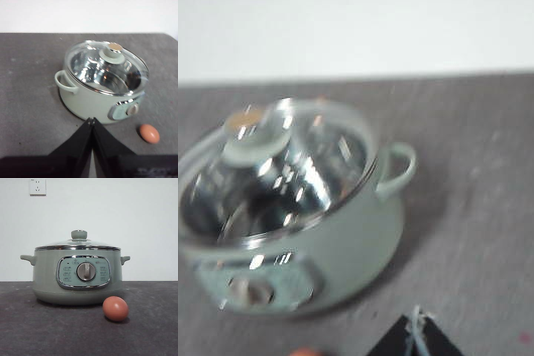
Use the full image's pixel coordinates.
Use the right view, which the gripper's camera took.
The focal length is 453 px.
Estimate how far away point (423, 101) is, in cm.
76.3
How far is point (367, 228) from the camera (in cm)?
45.2
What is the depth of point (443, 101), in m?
0.751
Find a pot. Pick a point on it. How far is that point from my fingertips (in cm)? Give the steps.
Where the fingertips would meet: pixel (418, 325), depth ≈ 13.4 cm
Pot: pixel (290, 234), depth ≈ 40.4 cm
Forward = object depth − fingertip depth = 40.4 − 13.4 = 27.0 cm
Right of the fingertips ≈ -11.4 cm
Down from the fingertips ≈ -2.9 cm
Distance = √(forward² + right² + down²) = √(27.0² + (-11.4)² + (-2.9)²) = 29.5 cm
